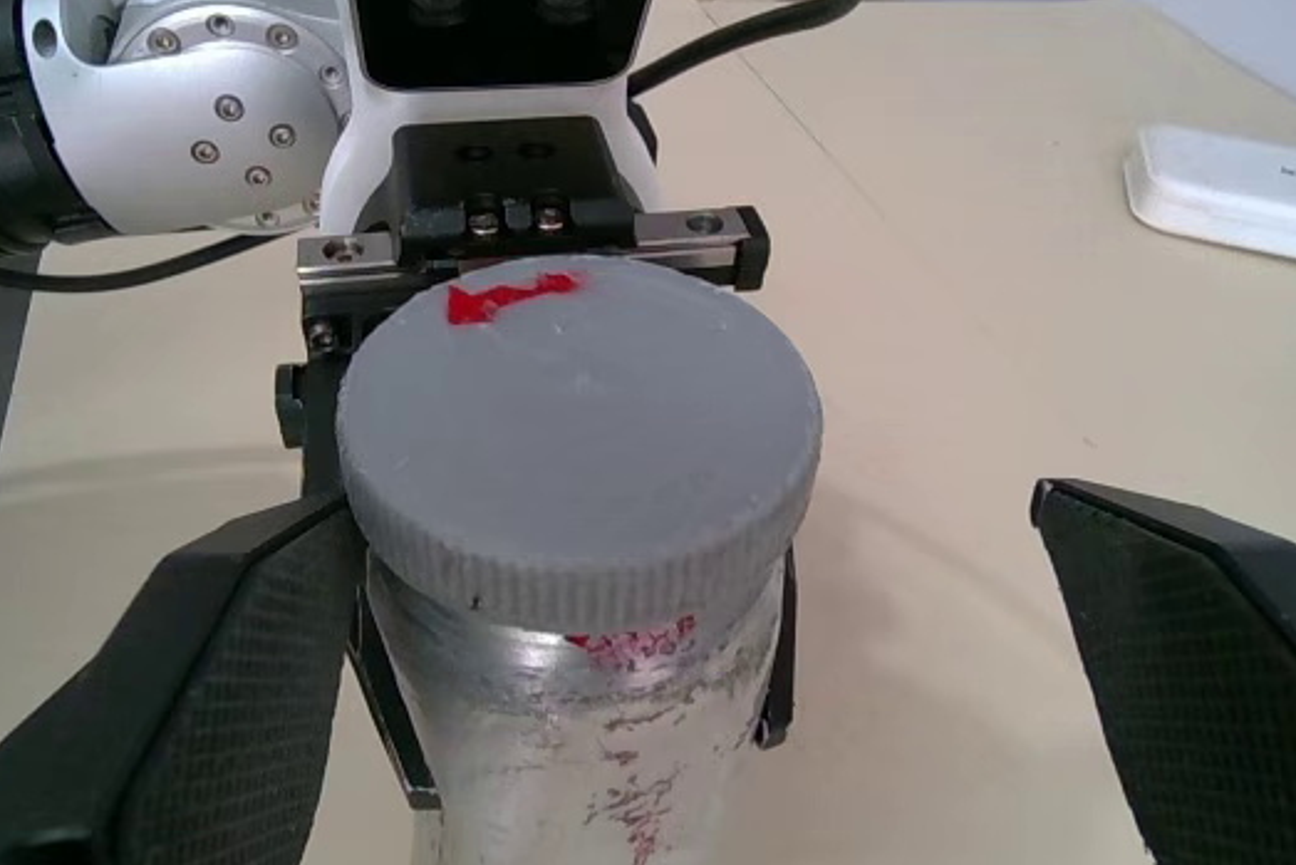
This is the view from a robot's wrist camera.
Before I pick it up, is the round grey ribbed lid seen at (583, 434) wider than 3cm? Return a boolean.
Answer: true
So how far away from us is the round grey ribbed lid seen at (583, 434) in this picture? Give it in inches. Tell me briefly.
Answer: The round grey ribbed lid seen at (583, 434) is at a depth of 3.7in.
